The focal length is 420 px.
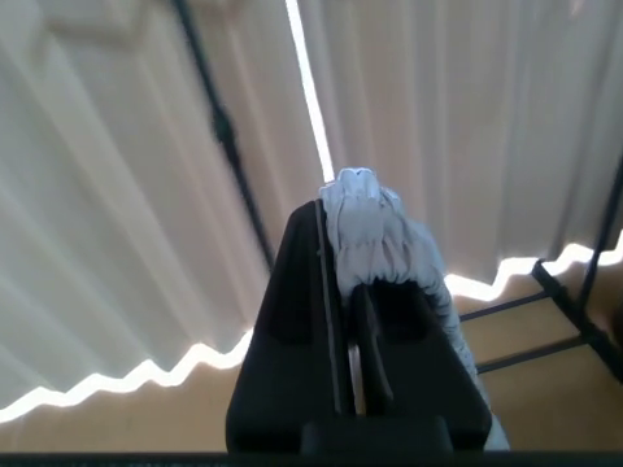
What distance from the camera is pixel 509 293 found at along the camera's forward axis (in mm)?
1296

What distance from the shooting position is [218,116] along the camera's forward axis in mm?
634

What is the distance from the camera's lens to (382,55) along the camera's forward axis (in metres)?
0.82

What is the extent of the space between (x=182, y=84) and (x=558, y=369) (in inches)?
44.51

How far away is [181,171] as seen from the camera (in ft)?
3.08

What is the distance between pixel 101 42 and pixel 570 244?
51.66 inches

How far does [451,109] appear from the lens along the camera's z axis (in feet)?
3.01

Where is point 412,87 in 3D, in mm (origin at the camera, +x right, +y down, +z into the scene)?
(201, -294, 861)

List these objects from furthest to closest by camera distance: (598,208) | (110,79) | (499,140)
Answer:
(598,208) > (499,140) > (110,79)

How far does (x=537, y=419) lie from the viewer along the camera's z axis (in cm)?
103.8

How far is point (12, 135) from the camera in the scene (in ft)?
2.59

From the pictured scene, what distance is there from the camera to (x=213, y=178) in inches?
37.30

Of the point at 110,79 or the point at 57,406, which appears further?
the point at 57,406

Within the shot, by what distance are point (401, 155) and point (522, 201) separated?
1.285 feet

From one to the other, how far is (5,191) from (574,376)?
139.1cm

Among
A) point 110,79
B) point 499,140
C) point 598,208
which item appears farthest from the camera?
point 598,208

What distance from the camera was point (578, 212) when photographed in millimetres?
1188

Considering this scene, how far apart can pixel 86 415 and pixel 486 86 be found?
146.3 cm

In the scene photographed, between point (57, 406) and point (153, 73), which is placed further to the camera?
point (57, 406)

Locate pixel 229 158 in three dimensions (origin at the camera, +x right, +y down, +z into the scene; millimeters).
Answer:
(-132, -120, 678)

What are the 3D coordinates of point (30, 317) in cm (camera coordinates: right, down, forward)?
(-75.3, 22.4, 111.3)

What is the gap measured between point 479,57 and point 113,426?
1400mm

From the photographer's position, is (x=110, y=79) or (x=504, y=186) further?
(x=504, y=186)
